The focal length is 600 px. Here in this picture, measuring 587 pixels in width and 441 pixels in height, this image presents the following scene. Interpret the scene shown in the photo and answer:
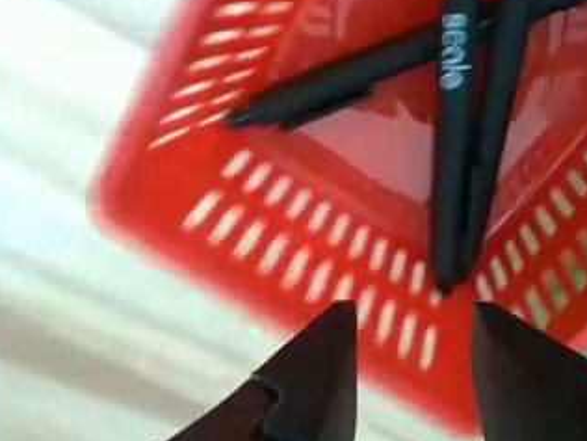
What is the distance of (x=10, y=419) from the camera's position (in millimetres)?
263

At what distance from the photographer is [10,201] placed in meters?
0.218

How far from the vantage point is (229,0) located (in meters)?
0.130

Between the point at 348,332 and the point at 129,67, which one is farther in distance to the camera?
the point at 129,67

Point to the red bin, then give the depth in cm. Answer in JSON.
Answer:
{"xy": [329, 209], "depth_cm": 18.1}

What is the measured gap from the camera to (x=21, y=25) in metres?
0.190

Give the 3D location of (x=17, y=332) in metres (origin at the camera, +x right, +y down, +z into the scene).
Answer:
(-0.104, 0.043, 0.242)

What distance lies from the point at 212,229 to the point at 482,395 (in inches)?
3.37

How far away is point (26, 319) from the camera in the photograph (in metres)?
0.239

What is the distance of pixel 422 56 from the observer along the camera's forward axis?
0.161m

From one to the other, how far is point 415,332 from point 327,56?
0.081m

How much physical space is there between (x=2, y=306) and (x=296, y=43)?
152 mm

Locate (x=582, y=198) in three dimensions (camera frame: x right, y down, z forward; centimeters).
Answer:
(7.9, -0.6, 15.5)

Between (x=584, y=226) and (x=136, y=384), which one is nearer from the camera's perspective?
(x=584, y=226)

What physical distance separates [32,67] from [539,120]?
0.506 feet

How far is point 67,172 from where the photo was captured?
208mm

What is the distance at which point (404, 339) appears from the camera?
0.160m

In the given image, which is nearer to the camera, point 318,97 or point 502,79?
point 502,79
